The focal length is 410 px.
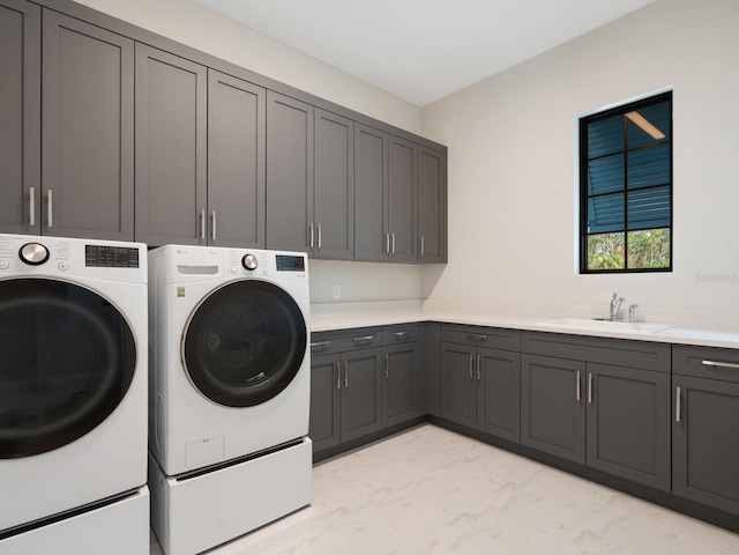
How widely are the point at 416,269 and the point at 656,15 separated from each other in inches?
101

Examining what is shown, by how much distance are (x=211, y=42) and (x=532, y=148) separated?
2422 mm

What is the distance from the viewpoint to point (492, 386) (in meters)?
2.82

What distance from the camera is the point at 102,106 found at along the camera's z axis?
6.34 ft

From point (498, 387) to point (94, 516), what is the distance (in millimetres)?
2281

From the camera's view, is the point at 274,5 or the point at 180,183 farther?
the point at 274,5

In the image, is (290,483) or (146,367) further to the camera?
(290,483)

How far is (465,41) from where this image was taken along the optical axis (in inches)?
116

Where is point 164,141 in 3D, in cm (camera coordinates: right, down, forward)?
(-106, -70, 212)

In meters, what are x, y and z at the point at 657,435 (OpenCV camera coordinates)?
(1.46, 0.80, 2.08)

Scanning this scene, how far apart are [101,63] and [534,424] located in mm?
3077

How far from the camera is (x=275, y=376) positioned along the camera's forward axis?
1.98 metres

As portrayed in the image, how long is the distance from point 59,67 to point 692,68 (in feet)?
11.1

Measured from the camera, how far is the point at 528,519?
1.98 m

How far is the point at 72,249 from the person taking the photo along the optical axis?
4.76 ft

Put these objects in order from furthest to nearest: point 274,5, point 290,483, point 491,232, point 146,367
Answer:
point 491,232, point 274,5, point 290,483, point 146,367

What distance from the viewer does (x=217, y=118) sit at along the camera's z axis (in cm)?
230

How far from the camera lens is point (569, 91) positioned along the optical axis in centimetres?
299

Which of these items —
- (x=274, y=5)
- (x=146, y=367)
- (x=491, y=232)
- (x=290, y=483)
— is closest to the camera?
(x=146, y=367)

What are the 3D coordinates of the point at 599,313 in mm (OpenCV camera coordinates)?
(1585, 250, 2820)

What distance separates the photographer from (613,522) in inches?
77.4

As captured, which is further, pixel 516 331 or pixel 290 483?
pixel 516 331

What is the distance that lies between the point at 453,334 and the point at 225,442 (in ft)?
5.91
